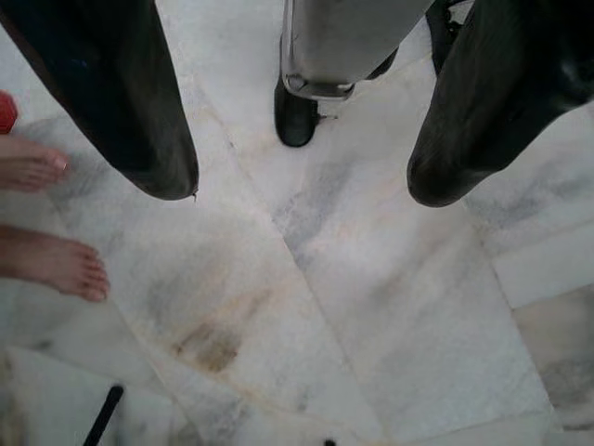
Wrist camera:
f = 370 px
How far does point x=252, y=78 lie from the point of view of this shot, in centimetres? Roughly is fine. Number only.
61

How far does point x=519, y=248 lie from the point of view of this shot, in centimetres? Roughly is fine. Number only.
67

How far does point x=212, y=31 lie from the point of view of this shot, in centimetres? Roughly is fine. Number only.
59

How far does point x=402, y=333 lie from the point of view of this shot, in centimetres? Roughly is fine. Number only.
70

